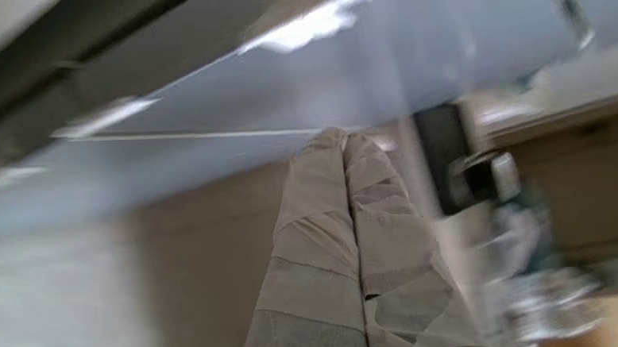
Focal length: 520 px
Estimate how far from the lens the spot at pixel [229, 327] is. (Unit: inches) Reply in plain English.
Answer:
In camera coordinates, the spot at pixel [229, 327] has a depth of 61.4 in.
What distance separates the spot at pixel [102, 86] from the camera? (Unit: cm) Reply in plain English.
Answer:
The depth of the spot at pixel [102, 86] is 42.3 cm.
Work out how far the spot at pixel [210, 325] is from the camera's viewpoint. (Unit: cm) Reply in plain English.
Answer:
The spot at pixel [210, 325] lies at roughly 152.4 cm from the camera.
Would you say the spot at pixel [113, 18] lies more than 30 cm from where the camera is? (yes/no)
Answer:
yes
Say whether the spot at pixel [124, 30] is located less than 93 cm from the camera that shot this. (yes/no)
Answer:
yes
